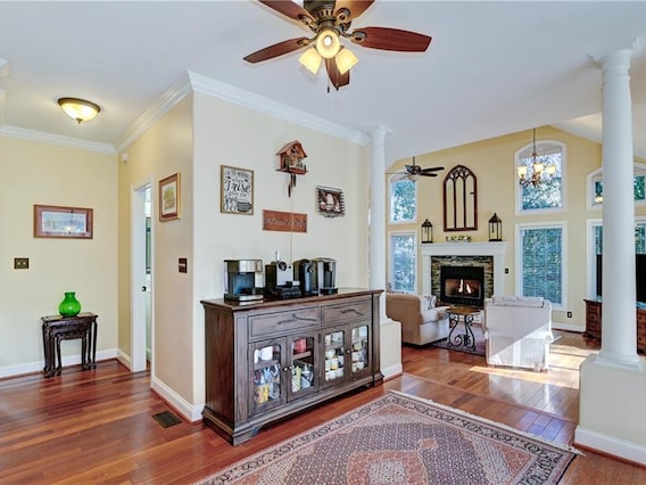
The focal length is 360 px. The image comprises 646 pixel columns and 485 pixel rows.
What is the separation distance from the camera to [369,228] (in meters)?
4.29

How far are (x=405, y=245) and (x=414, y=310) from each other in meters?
3.77

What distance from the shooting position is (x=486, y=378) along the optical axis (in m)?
3.96

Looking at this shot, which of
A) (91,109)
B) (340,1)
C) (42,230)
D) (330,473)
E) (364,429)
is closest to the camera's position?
(340,1)

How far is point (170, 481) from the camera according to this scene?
7.10 ft

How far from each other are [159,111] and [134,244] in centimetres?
160

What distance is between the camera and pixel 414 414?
3.01 meters

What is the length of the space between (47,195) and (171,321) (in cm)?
240

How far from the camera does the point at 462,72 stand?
281cm

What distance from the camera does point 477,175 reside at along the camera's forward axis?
7544 millimetres

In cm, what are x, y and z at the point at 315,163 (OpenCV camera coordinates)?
(-8, -83, 380)

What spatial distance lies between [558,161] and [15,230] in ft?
27.2

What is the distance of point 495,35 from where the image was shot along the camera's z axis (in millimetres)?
2344

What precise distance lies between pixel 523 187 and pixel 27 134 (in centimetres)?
775

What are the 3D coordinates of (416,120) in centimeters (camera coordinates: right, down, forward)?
(99, -129, 384)

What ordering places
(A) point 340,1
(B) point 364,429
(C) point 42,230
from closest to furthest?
(A) point 340,1
(B) point 364,429
(C) point 42,230

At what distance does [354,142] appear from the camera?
4.23 m

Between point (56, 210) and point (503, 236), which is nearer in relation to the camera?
point (56, 210)

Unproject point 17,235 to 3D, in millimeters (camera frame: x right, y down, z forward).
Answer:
(-3367, -82, 4023)

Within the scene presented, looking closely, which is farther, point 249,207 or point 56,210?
point 56,210

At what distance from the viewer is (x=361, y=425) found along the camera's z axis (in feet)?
9.32

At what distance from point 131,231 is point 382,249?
2884 millimetres

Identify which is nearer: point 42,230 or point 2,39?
point 2,39
